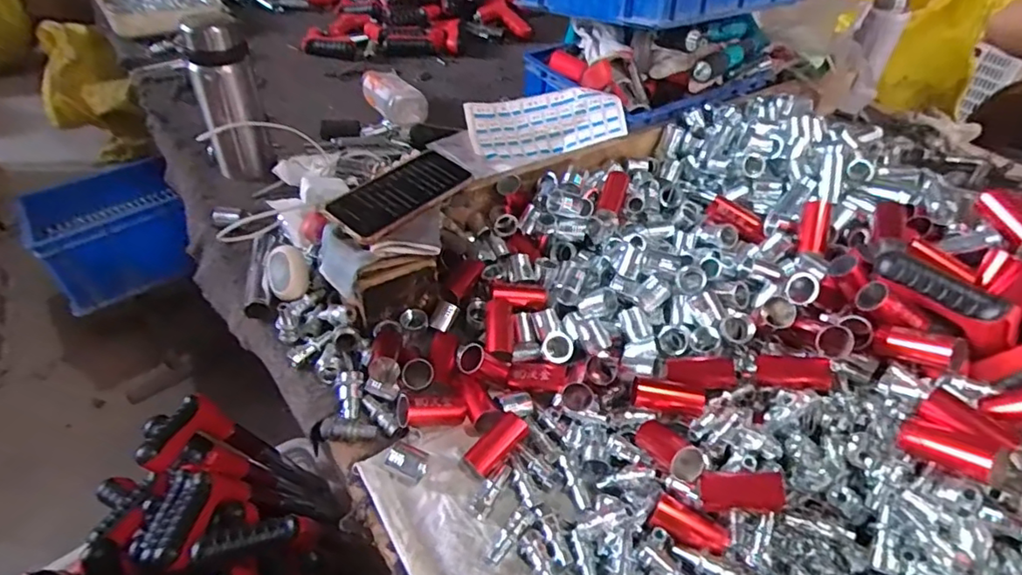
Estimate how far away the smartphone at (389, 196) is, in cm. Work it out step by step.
Edge pixels: (343, 227), (457, 163)
Physical size across the line of sight ≈ 14.3 cm
Size in pixels = √((457 − 343)² + (227 − 163)²) = 131 px
Focal length ≈ 560 px
Depth = focal length × physical size ÷ size in pixels = 560 × 14.3 ÷ 131 = 61.1 cm
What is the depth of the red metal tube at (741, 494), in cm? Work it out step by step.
Edge pixels: (698, 492), (785, 491)
Physical size across the line of sight ≈ 6.7 cm
Size in pixels = √((785 − 698)² + (492 − 491)²) = 87 px
Depth = focal length × physical size ÷ size in pixels = 560 × 6.7 ÷ 87 = 43.1 cm
